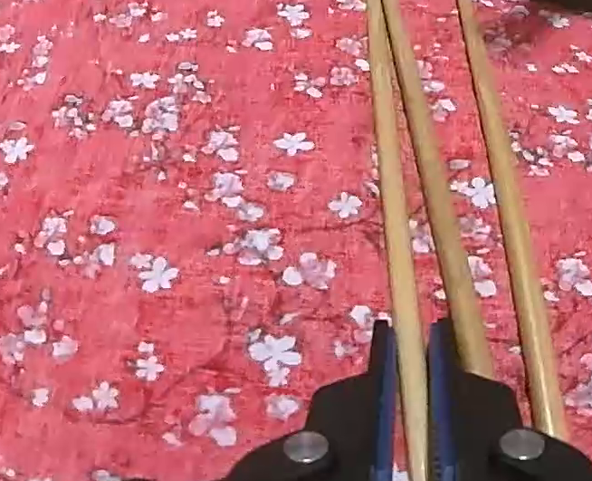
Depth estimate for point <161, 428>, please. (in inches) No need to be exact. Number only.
5

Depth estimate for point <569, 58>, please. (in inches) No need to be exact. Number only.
7

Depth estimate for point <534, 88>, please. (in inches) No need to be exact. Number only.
7

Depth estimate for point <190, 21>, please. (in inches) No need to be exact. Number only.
8

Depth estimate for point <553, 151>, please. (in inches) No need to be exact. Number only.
6

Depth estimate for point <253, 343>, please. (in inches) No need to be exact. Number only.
5

